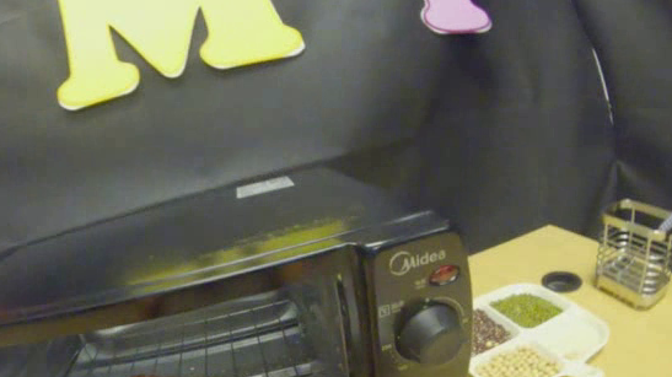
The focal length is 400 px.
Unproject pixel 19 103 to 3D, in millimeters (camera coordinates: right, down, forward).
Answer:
(-415, -156, 402)

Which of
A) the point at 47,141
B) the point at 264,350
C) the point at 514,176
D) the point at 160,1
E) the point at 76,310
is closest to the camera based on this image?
the point at 76,310

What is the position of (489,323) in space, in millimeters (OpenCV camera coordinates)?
(160, 142, 350)

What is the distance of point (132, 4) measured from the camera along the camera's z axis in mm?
462

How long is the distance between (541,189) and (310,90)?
20.08 inches

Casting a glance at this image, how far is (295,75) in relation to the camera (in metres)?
0.546

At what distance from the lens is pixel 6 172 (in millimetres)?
395

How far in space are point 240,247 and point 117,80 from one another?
0.418 meters

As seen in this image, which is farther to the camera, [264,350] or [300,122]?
[300,122]

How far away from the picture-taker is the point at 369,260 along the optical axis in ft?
0.551

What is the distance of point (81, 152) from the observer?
17.31 inches

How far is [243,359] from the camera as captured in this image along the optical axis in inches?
11.81

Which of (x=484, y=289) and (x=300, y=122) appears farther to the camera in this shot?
(x=300, y=122)

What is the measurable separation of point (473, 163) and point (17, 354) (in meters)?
0.690

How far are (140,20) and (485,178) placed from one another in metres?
0.619

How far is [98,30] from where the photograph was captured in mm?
445

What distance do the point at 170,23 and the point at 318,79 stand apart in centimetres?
23.2

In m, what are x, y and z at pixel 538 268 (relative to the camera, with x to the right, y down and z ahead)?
(0.277, 0.105, 0.466)

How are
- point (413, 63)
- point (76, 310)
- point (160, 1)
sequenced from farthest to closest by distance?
1. point (413, 63)
2. point (160, 1)
3. point (76, 310)

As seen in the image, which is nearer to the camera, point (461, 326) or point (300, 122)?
point (461, 326)

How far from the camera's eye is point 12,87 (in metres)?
0.396

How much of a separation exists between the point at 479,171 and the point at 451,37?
27.1 centimetres

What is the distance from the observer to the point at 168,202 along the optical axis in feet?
1.582
